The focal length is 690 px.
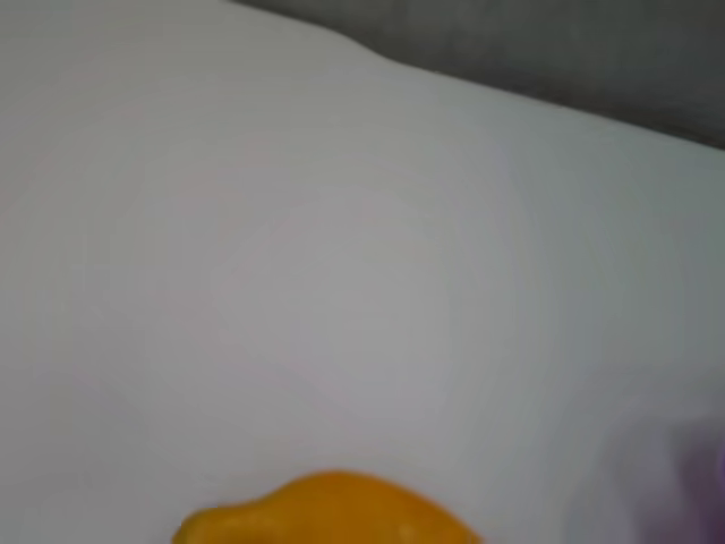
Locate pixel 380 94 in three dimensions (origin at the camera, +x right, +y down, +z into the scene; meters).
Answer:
(0.018, -0.130, 0.498)

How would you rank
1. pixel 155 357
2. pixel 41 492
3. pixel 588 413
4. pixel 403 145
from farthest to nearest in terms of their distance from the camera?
pixel 403 145, pixel 588 413, pixel 155 357, pixel 41 492

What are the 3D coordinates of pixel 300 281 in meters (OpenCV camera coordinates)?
(-0.026, 0.003, 0.335)

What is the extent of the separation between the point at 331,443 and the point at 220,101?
0.800 feet

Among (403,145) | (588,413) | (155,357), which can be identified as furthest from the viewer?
(403,145)

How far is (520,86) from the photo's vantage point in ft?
1.960

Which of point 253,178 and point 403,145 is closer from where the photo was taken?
point 253,178

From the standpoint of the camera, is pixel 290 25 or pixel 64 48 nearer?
pixel 64 48

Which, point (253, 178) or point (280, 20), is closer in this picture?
point (253, 178)

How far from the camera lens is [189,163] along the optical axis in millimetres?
376

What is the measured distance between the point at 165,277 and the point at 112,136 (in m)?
0.104

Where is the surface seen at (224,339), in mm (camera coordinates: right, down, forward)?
(-56, 28, 295)

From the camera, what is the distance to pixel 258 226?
1.171 feet

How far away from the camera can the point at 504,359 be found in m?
0.339

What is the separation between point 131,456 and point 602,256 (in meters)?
0.307

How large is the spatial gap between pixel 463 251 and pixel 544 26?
26.9cm

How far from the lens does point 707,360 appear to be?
0.387 m

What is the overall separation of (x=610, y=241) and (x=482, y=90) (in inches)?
6.88

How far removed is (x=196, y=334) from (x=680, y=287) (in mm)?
304

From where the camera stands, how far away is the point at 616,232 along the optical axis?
1.502ft

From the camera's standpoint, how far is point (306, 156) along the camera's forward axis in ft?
1.365

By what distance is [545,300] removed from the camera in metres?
0.383

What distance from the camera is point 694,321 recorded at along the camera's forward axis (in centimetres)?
41.1
